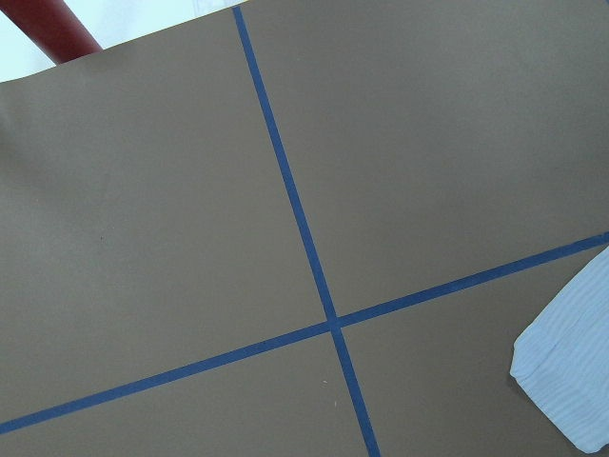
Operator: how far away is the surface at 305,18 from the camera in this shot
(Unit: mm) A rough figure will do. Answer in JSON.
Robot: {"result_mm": 523}
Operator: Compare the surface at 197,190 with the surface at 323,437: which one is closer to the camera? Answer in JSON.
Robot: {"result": "surface at 323,437"}
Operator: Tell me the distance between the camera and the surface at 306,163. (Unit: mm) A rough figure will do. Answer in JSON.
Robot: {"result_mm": 471}
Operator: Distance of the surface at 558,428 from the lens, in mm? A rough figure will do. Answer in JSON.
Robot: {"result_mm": 377}
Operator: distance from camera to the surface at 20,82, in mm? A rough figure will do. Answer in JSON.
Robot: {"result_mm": 542}
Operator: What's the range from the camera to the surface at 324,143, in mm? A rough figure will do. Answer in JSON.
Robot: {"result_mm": 475}
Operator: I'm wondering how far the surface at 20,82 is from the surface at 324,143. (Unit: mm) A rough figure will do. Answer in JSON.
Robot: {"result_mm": 387}
